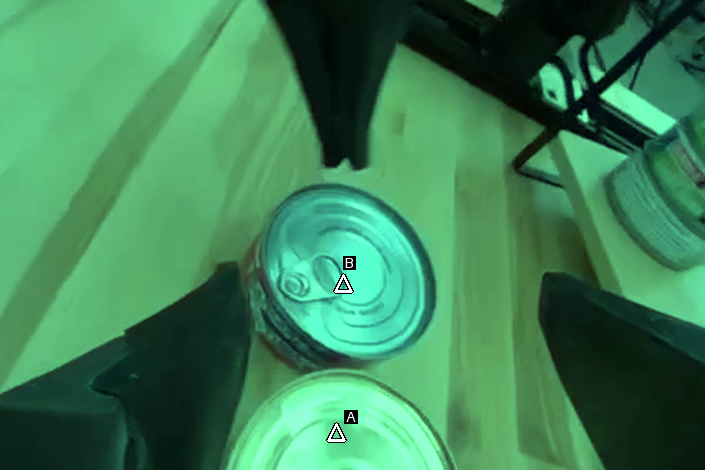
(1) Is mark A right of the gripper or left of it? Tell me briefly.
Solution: left
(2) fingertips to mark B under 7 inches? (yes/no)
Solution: Yes
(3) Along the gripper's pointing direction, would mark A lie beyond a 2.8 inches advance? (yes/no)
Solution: No
